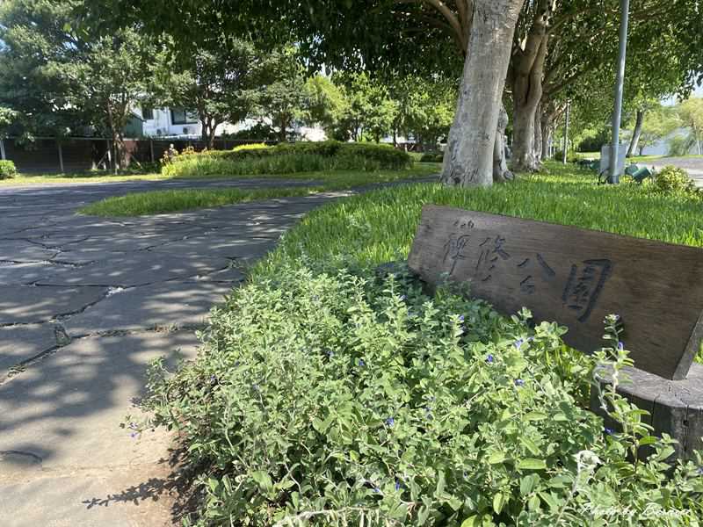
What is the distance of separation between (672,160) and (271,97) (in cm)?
3822

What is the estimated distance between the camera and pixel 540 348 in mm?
2059

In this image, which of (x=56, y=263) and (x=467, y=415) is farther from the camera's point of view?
(x=56, y=263)

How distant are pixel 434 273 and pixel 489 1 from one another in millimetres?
4924

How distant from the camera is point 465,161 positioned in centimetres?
695

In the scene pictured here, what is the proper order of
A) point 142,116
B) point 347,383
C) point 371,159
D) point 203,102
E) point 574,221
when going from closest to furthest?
point 347,383 → point 574,221 → point 371,159 → point 203,102 → point 142,116

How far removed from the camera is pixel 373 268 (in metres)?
3.47

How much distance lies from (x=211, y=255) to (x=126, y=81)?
2550 centimetres

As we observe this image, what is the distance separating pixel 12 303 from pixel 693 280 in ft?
15.8

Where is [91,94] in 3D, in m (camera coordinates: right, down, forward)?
(-14.44, -9.41, 27.28)

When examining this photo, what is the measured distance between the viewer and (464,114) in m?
6.81

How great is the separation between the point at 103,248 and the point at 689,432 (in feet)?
21.2

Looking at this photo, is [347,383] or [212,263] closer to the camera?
[347,383]

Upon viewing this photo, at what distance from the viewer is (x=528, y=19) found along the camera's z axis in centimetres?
1305

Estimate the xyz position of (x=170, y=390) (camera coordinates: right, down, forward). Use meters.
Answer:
(-0.93, 0.65, 2.53)

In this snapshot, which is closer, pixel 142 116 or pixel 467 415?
pixel 467 415

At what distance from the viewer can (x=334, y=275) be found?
3.29 metres

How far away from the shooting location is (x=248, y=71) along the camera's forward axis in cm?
2822

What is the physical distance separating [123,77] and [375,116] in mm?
19762

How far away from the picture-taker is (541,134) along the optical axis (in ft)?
96.2

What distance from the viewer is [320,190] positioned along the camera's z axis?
13016 millimetres

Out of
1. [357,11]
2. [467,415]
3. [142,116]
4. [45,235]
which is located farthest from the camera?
[142,116]

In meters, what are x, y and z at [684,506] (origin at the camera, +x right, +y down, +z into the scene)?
(1.01, 0.73, 1.48)
